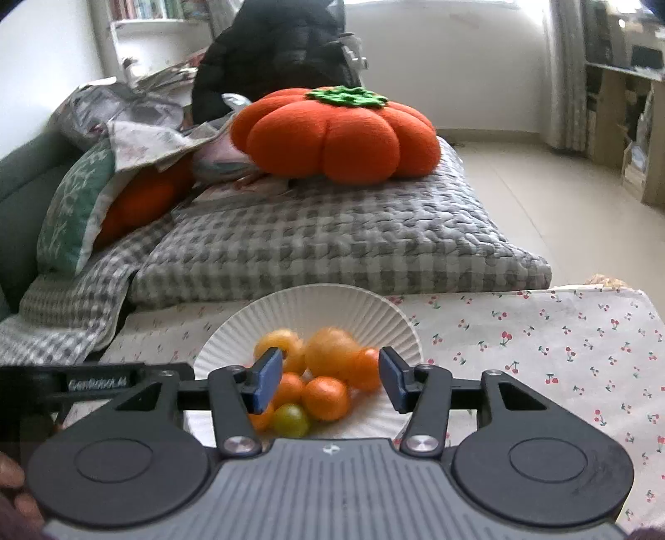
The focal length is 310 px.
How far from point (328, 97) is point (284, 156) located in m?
0.15

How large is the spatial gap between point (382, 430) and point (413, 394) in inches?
5.26

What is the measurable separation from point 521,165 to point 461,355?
1.76 metres

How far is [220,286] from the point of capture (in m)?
0.41

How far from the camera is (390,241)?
14.06 inches

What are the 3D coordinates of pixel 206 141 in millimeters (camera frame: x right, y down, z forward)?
(-254, -289, 553)

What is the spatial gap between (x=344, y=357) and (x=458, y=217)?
0.766ft

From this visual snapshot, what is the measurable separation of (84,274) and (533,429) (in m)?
0.66

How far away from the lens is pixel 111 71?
37.77 inches

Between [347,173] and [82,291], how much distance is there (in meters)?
0.50

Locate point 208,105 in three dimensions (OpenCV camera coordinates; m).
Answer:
(-0.439, -0.639, 0.922)

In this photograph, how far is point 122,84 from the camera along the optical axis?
770mm

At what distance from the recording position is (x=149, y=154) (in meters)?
0.51

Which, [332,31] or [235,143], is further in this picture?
[332,31]

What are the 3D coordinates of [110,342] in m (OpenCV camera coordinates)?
(-0.354, 0.098, 0.400)

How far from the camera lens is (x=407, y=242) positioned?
1.155ft

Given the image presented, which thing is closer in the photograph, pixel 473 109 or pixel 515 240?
pixel 515 240

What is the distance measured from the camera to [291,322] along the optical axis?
1.064ft

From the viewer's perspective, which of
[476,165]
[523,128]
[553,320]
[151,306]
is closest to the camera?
[553,320]

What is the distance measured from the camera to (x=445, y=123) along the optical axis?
75.22 inches

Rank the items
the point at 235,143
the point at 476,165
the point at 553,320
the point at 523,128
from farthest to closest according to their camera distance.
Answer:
the point at 523,128 > the point at 476,165 > the point at 235,143 > the point at 553,320

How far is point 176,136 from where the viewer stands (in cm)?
55.4

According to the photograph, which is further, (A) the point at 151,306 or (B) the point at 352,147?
(A) the point at 151,306
